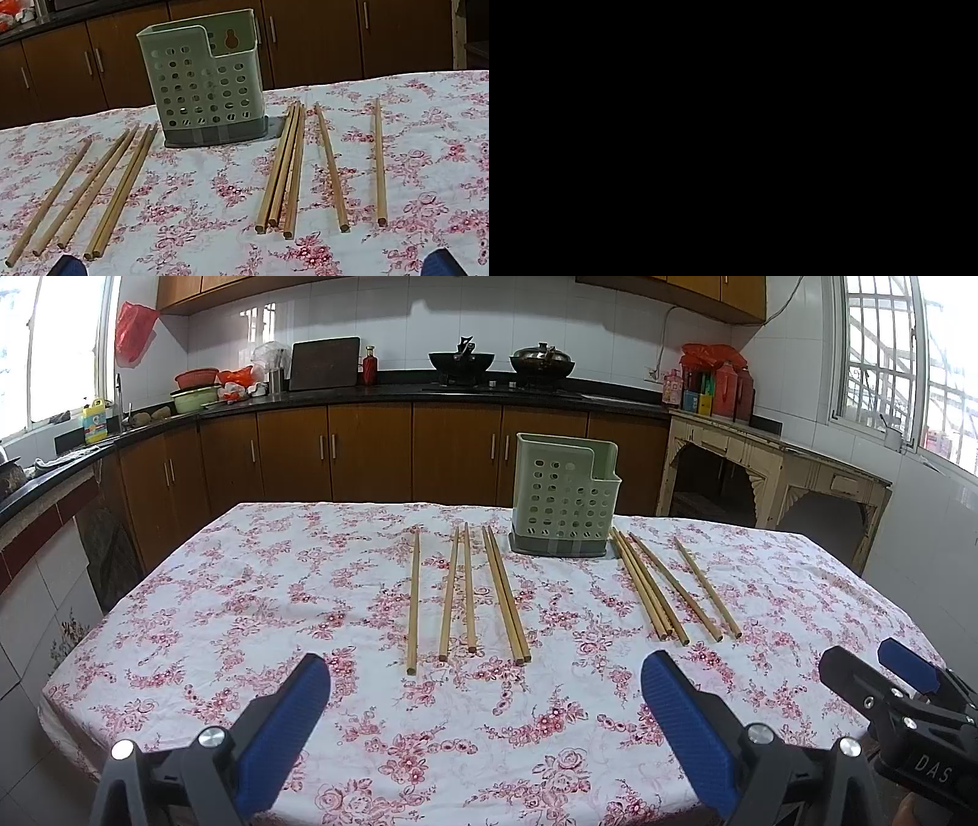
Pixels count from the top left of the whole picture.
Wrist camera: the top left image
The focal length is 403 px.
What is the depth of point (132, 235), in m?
0.336
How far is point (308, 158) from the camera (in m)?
0.414
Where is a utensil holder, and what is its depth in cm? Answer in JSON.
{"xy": [202, 83], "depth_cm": 44.5}
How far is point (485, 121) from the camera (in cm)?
42.7
